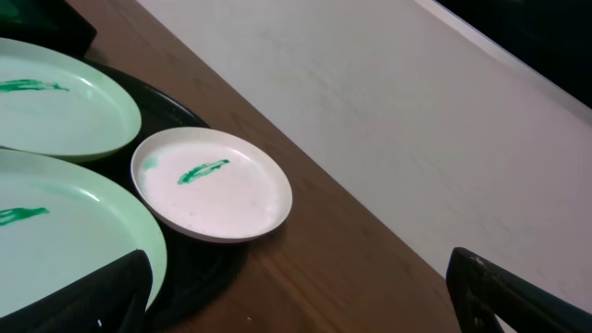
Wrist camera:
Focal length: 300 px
end effector to the white plate at pixel 213,185 axial	0.25 m
the white plate at pixel 213,185 horizontal side vs hand	left
